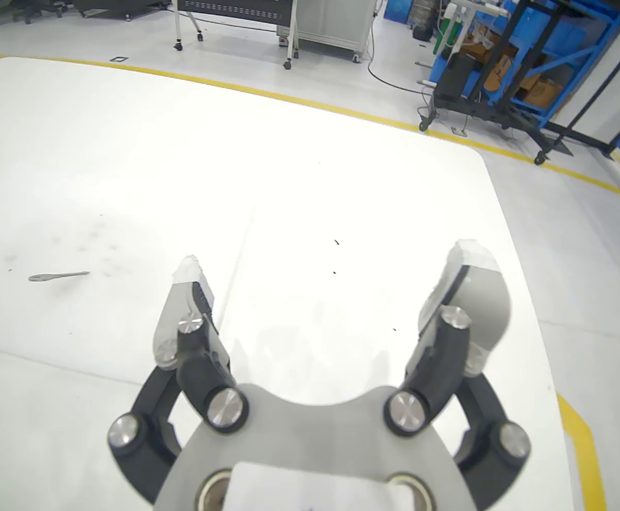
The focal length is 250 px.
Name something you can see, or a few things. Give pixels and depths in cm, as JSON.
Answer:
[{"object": "key", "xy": [52, 276], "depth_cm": 20.8}]

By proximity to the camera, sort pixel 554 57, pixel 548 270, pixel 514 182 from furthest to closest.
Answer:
1. pixel 554 57
2. pixel 514 182
3. pixel 548 270

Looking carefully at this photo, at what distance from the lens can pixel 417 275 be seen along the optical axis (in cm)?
26.5

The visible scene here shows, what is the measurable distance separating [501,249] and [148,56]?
356.0 centimetres

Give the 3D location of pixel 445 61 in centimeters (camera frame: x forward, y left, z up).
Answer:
(240.9, -146.5, 208.6)

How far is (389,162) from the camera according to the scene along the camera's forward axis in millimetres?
370

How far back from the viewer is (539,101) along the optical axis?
80.09 inches

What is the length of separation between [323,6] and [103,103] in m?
3.119

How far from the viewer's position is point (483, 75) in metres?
1.715

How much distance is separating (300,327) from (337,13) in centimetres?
340.5

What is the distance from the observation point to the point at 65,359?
7.05 inches

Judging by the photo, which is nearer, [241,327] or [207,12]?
[241,327]

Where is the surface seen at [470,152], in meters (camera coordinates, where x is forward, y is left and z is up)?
(0.416, -0.287, 0.183)

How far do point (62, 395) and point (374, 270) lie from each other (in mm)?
287

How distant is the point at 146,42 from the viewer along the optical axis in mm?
2574

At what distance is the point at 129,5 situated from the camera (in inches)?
112.20

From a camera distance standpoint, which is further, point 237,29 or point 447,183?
point 237,29

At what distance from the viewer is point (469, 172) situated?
1.254 ft
